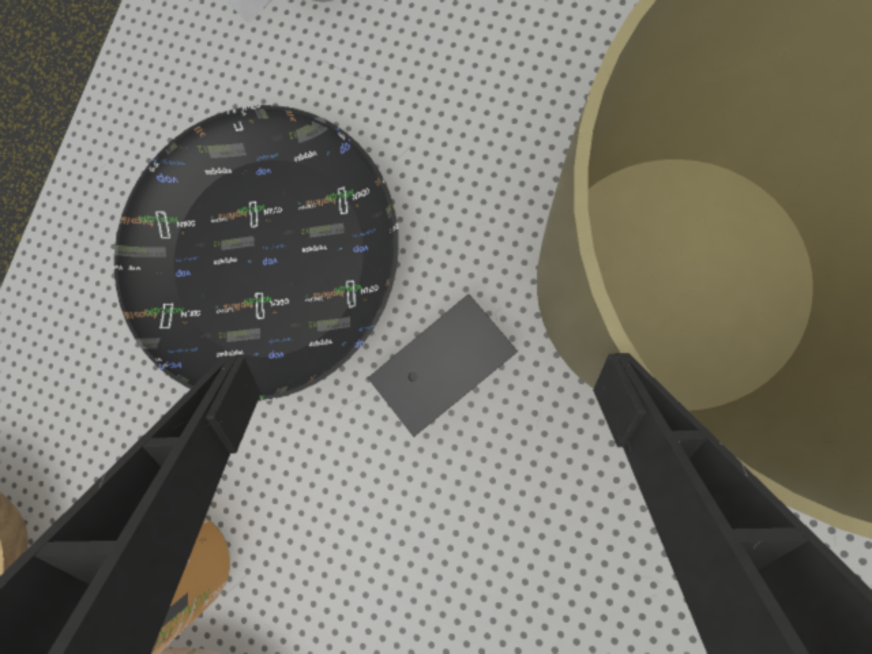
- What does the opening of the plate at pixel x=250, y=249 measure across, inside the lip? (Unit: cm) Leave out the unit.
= 21.6
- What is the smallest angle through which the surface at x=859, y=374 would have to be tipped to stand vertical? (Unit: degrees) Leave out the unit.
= 6
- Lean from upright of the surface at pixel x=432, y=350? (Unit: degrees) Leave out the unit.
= 90
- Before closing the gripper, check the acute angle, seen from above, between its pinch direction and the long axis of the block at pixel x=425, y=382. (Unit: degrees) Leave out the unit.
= 39
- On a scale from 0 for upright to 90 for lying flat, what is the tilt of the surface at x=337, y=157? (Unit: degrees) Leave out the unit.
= 59
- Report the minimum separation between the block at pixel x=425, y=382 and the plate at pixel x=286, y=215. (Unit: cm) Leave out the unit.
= 1.9
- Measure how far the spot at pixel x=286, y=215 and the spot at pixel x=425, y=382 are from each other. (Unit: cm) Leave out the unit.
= 17.2
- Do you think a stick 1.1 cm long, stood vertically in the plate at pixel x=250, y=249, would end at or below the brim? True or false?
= True
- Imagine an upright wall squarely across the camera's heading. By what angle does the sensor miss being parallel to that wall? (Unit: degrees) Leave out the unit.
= 83
